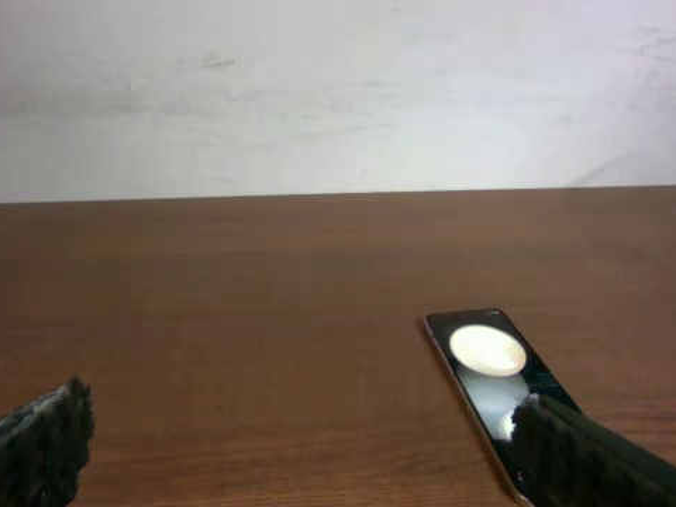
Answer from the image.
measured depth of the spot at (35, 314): 37.5 centimetres.
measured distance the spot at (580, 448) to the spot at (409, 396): 24.6 centimetres.
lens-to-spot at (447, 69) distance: 57.0 centimetres.
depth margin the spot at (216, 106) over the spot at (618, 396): 22.2 centimetres.
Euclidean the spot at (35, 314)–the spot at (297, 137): 35.6 centimetres.
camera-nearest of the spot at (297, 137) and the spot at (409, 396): The spot at (409, 396).
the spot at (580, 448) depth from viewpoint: 8.1 centimetres.
